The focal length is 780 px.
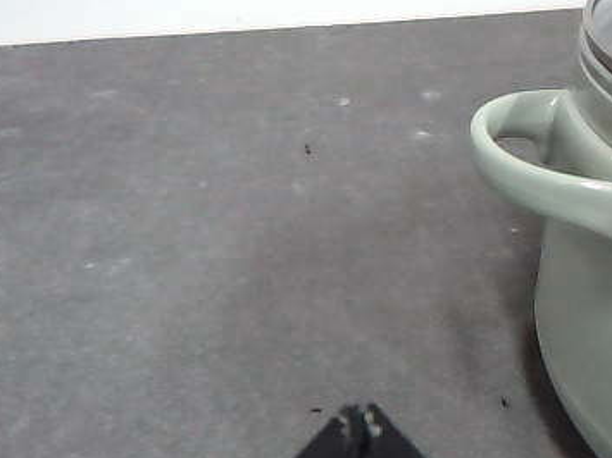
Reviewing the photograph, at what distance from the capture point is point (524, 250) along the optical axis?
1.278 feet

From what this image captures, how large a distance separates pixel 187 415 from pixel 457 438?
0.105 m

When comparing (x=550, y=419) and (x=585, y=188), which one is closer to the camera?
(x=585, y=188)

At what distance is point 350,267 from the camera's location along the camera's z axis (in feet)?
1.274

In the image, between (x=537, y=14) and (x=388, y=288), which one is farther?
(x=537, y=14)

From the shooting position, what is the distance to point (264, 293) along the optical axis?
37.4 cm

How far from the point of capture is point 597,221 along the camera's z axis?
0.190 m

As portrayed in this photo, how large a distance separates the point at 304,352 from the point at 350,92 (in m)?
0.309

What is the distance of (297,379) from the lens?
0.319m

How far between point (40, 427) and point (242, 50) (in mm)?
462

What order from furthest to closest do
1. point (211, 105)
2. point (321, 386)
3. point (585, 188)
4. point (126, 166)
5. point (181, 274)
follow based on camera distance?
point (211, 105), point (126, 166), point (181, 274), point (321, 386), point (585, 188)

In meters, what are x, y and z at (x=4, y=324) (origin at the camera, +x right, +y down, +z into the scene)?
(-0.138, 0.044, 0.369)

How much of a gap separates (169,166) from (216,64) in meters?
0.196

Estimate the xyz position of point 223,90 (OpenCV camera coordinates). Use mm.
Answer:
(-64, -107, 620)

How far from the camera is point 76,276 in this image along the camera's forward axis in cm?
40.0

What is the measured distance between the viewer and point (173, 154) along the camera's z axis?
522 millimetres

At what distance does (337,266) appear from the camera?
1.282 ft

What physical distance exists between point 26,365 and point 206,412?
0.286 feet

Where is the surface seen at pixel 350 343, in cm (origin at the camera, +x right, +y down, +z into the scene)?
(1.9, 5.0, 33.7)

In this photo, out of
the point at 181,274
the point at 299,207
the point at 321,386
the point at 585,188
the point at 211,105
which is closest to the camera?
the point at 585,188

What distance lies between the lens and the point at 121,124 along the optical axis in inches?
22.54

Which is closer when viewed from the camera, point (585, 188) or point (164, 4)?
point (585, 188)

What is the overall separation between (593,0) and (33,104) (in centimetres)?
46.9
